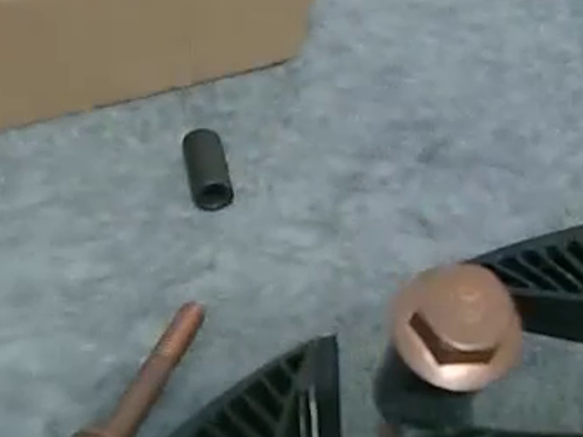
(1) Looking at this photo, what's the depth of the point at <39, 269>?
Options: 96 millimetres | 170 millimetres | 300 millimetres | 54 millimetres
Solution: 300 millimetres
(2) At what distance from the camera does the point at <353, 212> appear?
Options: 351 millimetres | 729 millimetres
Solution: 351 millimetres
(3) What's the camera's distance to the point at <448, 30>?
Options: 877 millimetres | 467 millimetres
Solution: 467 millimetres
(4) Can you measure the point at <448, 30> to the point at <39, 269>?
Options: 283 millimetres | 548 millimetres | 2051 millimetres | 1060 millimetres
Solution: 283 millimetres
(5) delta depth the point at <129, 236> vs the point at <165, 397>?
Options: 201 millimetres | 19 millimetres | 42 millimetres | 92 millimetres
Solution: 42 millimetres
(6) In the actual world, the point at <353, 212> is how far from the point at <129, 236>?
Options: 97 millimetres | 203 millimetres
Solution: 97 millimetres
